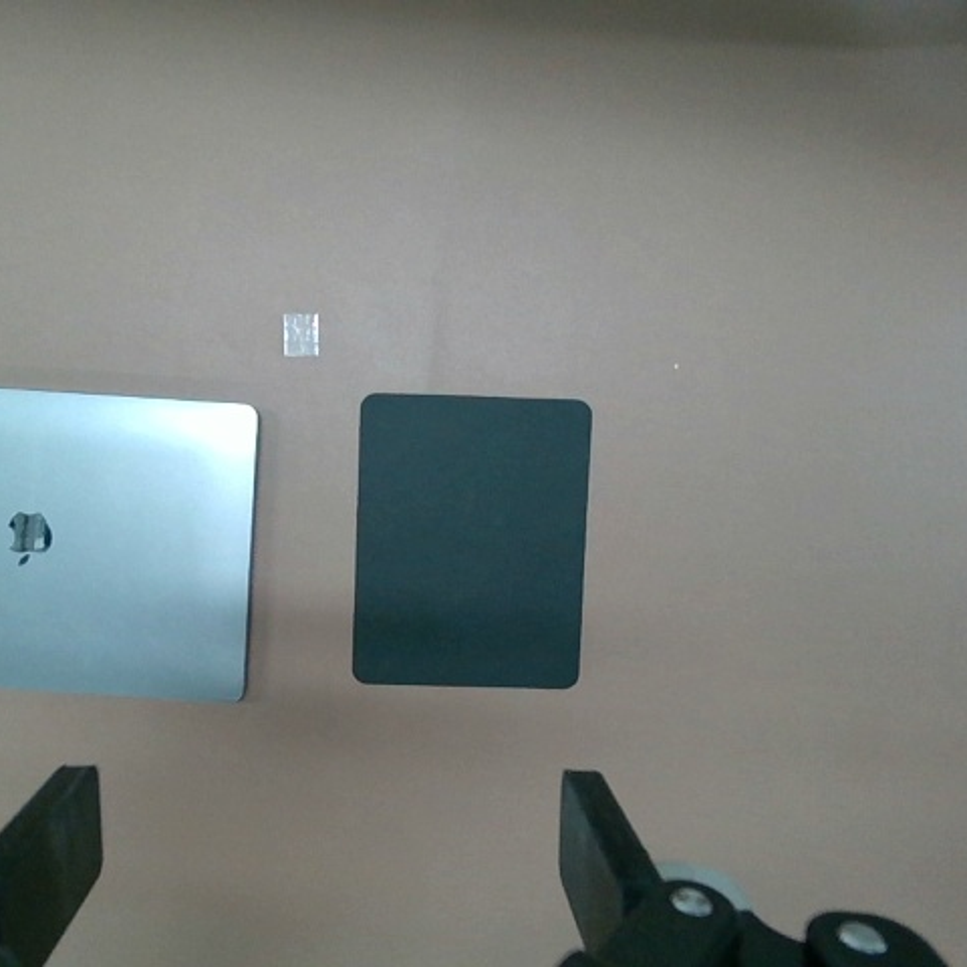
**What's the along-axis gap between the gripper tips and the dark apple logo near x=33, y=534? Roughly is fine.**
Around 38 cm forward.

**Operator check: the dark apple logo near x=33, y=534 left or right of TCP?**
Easy: left.

